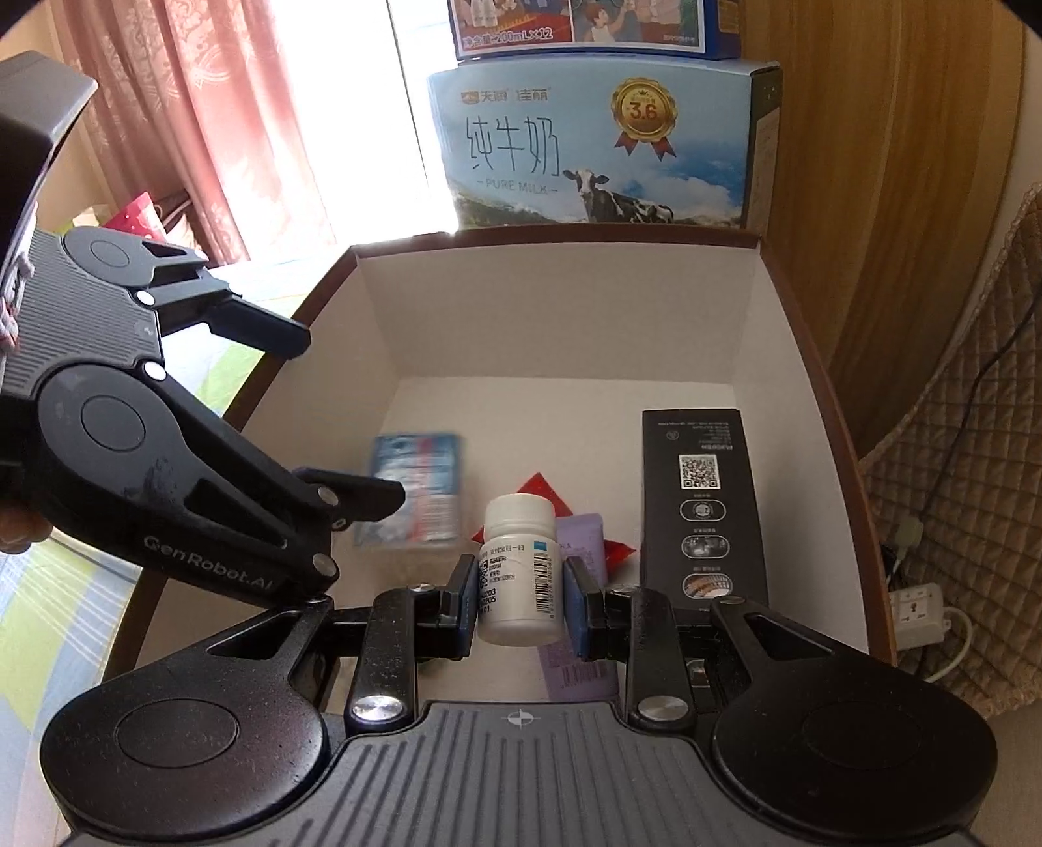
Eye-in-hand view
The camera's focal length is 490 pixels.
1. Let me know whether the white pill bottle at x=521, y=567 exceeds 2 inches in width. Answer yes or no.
no
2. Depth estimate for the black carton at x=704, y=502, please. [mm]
I'd estimate 170 millimeters.
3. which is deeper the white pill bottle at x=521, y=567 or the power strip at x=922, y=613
The power strip is further away.
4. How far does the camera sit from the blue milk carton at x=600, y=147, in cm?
Looks like 29.3 centimeters.
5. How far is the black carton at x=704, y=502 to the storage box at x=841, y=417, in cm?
Around 6.0 centimeters, point to point.
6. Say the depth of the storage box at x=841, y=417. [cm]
It's roughly 14.3 centimeters from the lens.
